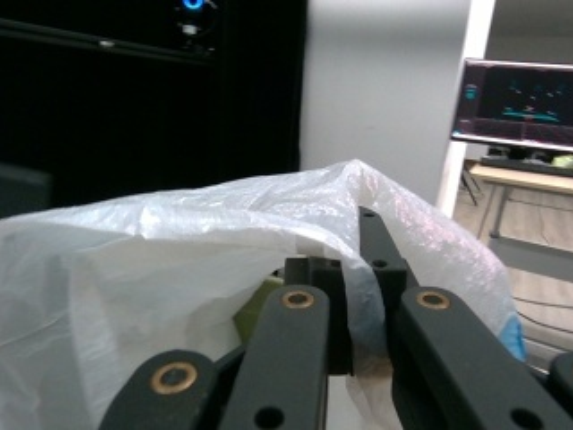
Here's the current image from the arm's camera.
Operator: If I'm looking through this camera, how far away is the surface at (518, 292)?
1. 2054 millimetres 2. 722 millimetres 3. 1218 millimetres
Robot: 1
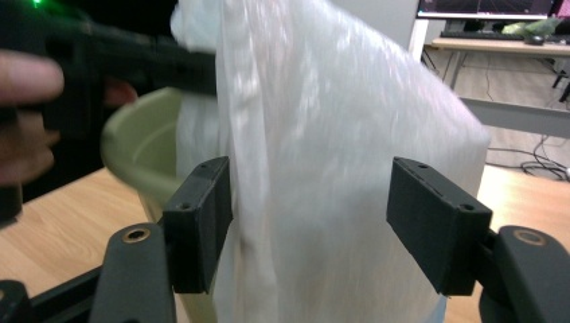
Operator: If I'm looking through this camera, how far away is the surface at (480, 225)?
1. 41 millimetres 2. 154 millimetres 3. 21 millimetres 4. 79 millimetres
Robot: 4
